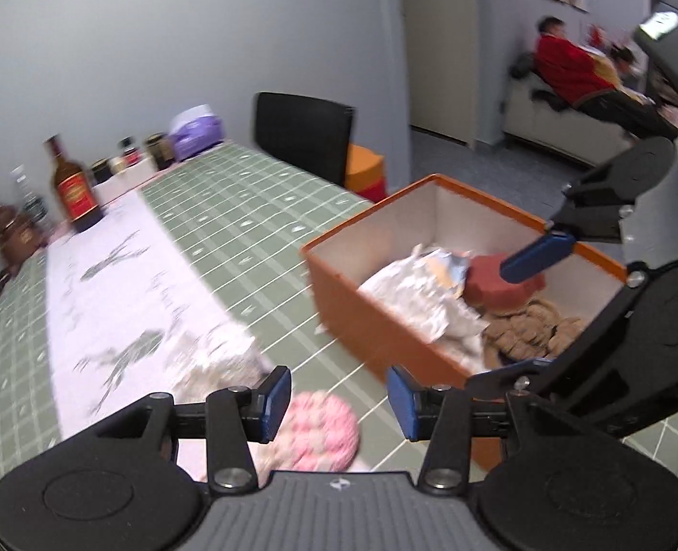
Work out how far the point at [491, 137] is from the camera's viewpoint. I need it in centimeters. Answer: Maybe 225.6cm.
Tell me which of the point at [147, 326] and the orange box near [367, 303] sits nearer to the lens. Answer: The orange box near [367, 303] is in front.
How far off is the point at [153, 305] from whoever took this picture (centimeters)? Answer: Looks like 48.9cm.
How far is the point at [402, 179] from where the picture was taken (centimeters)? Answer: Somewhere near 172.7cm.
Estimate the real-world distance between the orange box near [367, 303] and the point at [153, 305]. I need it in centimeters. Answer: ~36.0cm
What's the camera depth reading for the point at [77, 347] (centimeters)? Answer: Close to 44.2cm.
